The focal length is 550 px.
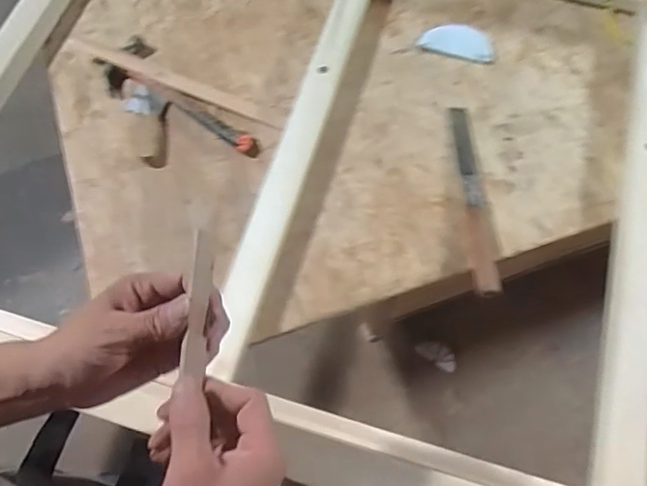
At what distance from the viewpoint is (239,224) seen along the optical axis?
0.75 metres

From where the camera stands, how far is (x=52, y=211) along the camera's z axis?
5.453 feet

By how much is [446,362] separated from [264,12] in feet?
3.33

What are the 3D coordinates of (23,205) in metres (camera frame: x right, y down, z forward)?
(-0.918, -0.114, 1.676)

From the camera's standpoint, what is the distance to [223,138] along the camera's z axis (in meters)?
0.81

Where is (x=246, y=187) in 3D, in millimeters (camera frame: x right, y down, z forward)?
(-110, -79, 779)

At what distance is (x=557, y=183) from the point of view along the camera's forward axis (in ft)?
2.56

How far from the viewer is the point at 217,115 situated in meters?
0.83

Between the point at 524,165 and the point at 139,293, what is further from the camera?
the point at 524,165

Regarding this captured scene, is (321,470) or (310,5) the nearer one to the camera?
(321,470)

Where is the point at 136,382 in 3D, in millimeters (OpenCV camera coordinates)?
(-141, 105, 413)

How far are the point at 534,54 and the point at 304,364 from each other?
1.04 metres

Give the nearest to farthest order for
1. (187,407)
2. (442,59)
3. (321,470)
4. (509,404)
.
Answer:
(187,407)
(321,470)
(442,59)
(509,404)

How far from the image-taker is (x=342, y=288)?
0.72 metres

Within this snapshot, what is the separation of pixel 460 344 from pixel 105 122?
1.07m

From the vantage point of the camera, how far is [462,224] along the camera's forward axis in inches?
28.92

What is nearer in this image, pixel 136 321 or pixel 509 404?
pixel 136 321

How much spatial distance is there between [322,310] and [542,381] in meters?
1.01

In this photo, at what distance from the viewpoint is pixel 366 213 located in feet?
2.49

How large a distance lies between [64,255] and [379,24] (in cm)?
120.2

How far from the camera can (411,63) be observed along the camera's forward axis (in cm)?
87.5

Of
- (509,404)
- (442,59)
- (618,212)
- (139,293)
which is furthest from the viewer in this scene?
(509,404)

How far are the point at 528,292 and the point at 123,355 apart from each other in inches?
52.55
